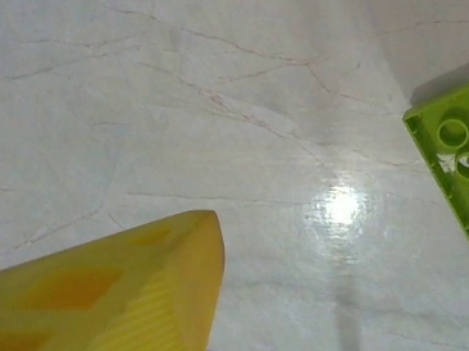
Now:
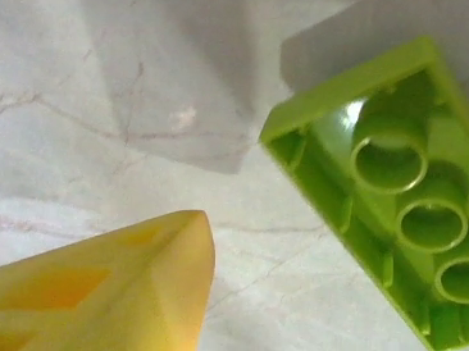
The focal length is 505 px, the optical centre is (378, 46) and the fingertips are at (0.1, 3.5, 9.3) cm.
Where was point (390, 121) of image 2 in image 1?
[454, 116]
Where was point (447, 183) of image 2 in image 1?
out of view
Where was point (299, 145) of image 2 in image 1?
[417, 124]
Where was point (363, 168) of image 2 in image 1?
[442, 136]
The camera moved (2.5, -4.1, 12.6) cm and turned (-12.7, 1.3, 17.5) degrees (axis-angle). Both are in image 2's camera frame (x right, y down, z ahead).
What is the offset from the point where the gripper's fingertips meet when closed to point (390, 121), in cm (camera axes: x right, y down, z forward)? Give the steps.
Match in image 1: (454, 116)
Lens distortion: small
Corrected for the turn = (454, 116) rotated by (12.7, -1.3, -17.5) degrees = (443, -19)
Parallax in y = -19 - 121 = -140 px
Pixels from centre = -19 - 46 = -65 px
Depth = (focal length · move down - pixels from centre · move ahead) / parallax = (505 · (-4.1) - (-65) · 12.6) / (-140) = (-2070.5 - (-819)) / (-140) = -1251.5 / (-140) = 8.9 cm
Right of the camera = (x - centre x) · depth / focal length = (390 - 378) · 8.9 / 505 = 0.2 cm
Down from the camera = (y - centre y) · depth / focal length = (121 - 46) · 8.9 / 505 = 1.3 cm
Offset = (right, down, depth) - fingertips = (0.2, 1.3, 8.9) - (0.1, 3.5, 9.3) = (0.1, -2.2, -0.4) cm
Between the fingers? no
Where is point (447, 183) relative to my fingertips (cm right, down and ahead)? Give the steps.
Match in image 1: out of view, so can't triangulate
Estimated depth ≈ 9.1 cm
Right of the camera = (x - centre x) · depth / focal length = (447 - 378) · 9.1 / 505 = 1.2 cm
Down from the camera = (y - centre y) · depth / focal length = (183 - 46) · 9.1 / 505 = 2.5 cm
Offset = (right, down, depth) - fingertips = (1.2, 2.5, 9.1) - (0.1, 3.5, 9.3) = (1.1, -1.0, -0.2) cm
Between the fingers? maybe
